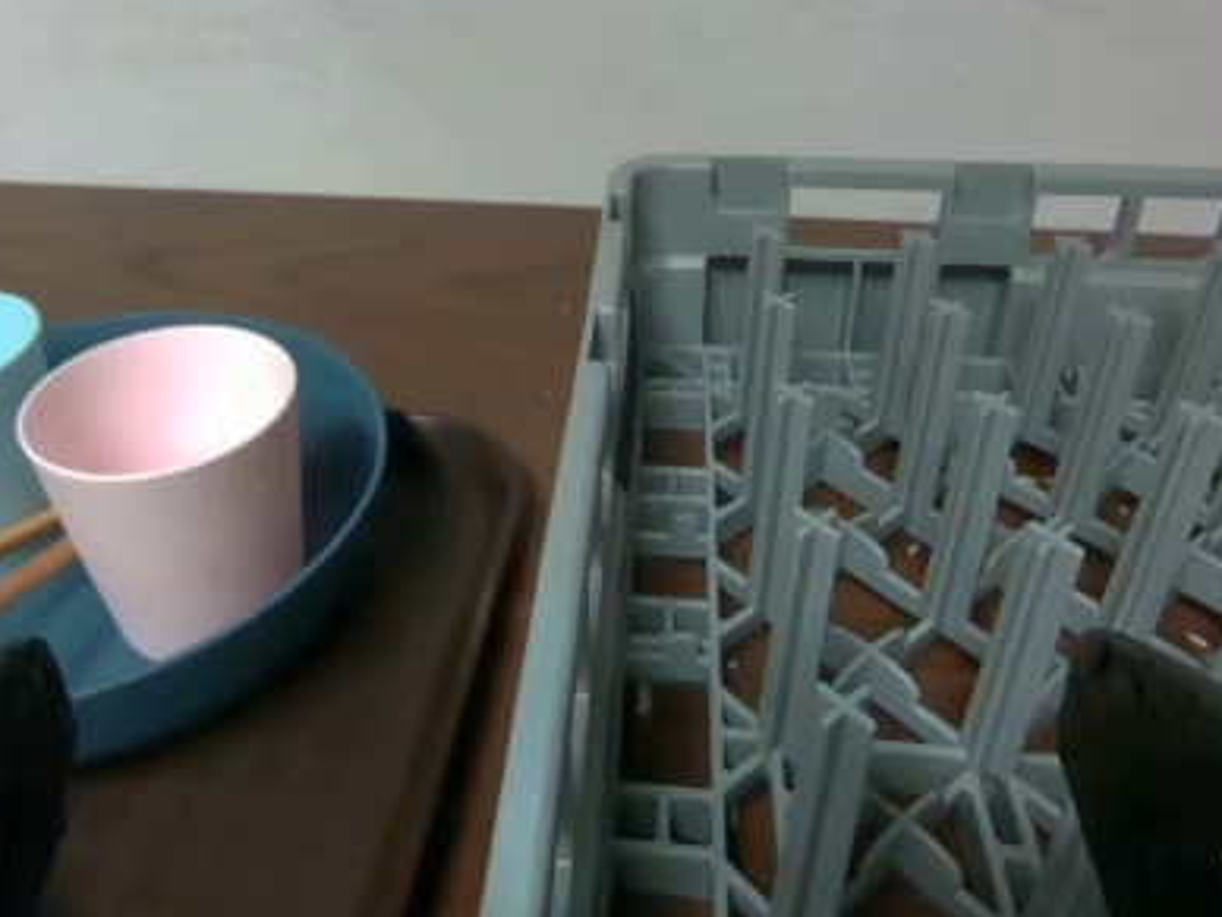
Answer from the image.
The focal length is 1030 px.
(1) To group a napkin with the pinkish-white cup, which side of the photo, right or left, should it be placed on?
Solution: Left
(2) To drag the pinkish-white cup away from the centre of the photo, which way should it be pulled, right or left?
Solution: Left
